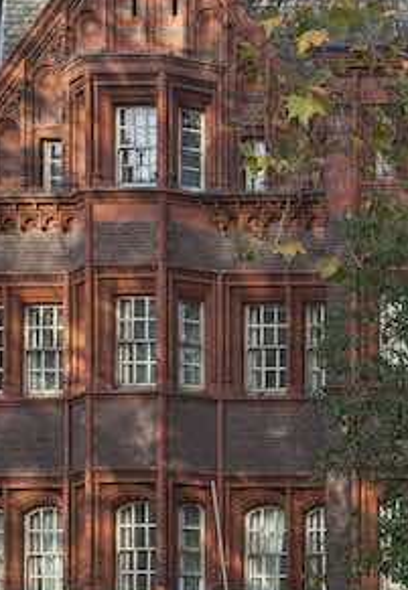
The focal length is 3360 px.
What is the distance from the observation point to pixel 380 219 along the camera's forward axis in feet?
117

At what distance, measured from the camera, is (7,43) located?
5652 centimetres

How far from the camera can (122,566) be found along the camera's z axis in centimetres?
5198

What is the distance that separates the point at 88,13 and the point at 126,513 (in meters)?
8.02

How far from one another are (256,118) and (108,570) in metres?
7.32

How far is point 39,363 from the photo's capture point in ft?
174

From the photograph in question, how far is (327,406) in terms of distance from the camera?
43653mm

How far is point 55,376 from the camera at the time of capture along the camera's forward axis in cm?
5294

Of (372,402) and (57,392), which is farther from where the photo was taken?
(57,392)

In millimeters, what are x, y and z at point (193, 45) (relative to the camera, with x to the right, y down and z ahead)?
(-161, -3952, 53227)

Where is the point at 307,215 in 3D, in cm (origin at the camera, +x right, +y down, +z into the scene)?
(163, -124, 5291)

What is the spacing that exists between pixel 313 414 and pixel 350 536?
3.81m

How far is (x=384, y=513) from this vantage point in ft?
164

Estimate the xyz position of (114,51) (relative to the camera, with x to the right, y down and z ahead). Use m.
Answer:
(-1.40, -3.83, 52.80)

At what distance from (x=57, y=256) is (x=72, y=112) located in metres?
2.28

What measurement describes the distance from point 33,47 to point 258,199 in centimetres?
439

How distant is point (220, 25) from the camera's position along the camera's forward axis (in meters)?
53.4

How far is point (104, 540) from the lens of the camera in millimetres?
51666

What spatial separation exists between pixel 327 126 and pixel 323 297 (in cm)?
761

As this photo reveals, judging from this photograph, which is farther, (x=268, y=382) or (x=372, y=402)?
(x=268, y=382)
